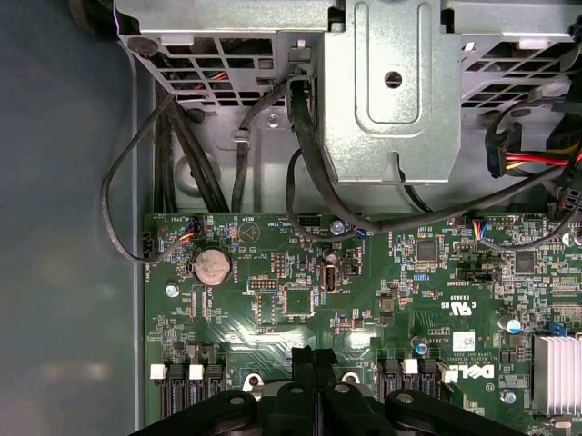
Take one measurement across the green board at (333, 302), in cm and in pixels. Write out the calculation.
Actual span ≈ 23.8 cm
Edge pixels: (145, 274), (548, 334)
Span in the image = √((548 − 145)² + (334 − 274)²) = 407 px
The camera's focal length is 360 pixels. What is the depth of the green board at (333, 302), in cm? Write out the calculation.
Distance = focal length × actual span ÷ span in the image = 360 × 23.8 ÷ 407 = 21.1 cm
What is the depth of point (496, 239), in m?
0.208
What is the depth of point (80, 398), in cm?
14.7
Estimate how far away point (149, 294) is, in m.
0.205
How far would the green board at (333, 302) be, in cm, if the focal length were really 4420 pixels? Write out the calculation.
Distance = focal length × actual span ÷ span in the image = 4420 × 23.8 ÷ 407 = 258.5 cm
